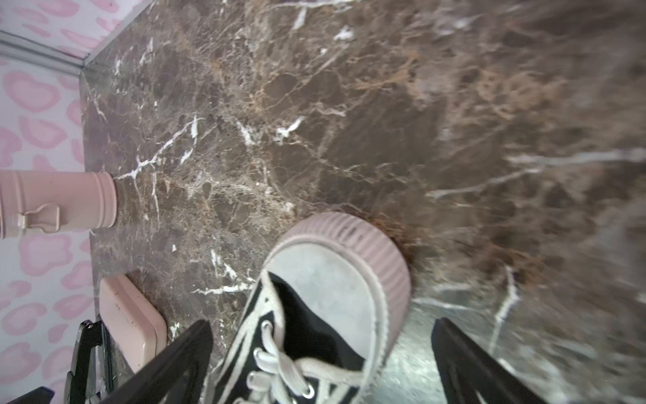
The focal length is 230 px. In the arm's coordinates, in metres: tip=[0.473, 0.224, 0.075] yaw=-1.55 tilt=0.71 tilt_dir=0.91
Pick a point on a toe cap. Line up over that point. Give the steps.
Toe cap: at (325, 279)
Going straight down, the gripper lands at: (342, 310)
Offset right in the picture: about -0.010 m
Offset up in the picture: about 0.012 m
Picture right, in the arm's axes = (cos(yaw), sin(yaw)) = (cos(-1.55), sin(-1.55)) = (0.021, -1.000)
Picture up, in the arm's axes = (-sin(yaw), cos(yaw)) = (1.000, 0.021)
Move = offset right * picture right + offset up * picture up = -0.010 * (0.021, -1.000) + 0.012 * (1.000, 0.021) = (0.012, 0.010) m
Target = tip + move = (0.473, 0.224) + (0.012, 0.010) = (0.485, 0.234) m
Distance to move = sqrt(0.012^2 + 0.010^2) = 0.016 m
Lined up before moving (within 0.02 m)? 0.016 < 0.02, so yes
